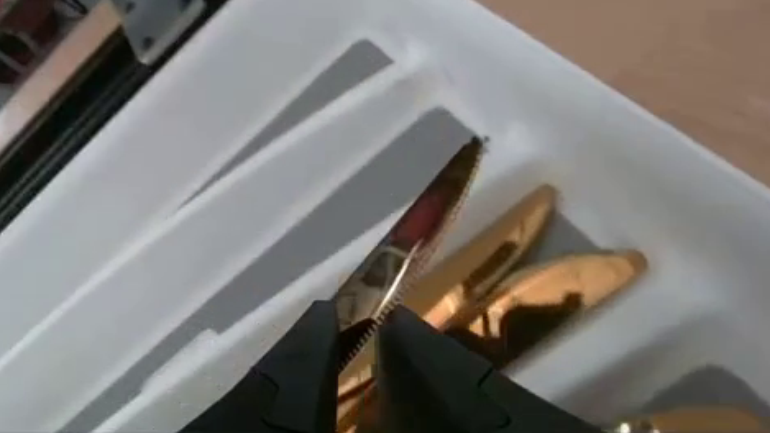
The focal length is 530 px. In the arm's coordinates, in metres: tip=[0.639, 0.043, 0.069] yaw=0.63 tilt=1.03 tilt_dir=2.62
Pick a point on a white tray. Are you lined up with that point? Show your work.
White tray: at (350, 64)
Where the gripper would land, going straight down: (468, 387)
Offset right in the picture ≈ -0.024 m
Offset up in the picture ≈ 0.135 m
Picture right, in the arm's axes = (cos(yaw), sin(yaw)) = (cos(0.63), sin(0.63)) = (0.808, 0.589)
Picture up, in the arm's axes = (-sin(yaw), cos(yaw)) = (-0.589, 0.808)
Move = offset right · picture right + offset up · picture up = -0.024 · (0.808, 0.589) + 0.135 · (-0.589, 0.808) = (-0.099, 0.095) m
New position = tip + move = (0.639, 0.043) + (-0.099, 0.095) = (0.540, 0.138) m
Distance to move = √((-0.099)² + 0.095²) = 0.137 m
Lined up (within 0.02 m)? 0.137 ≥ 0.02, so no
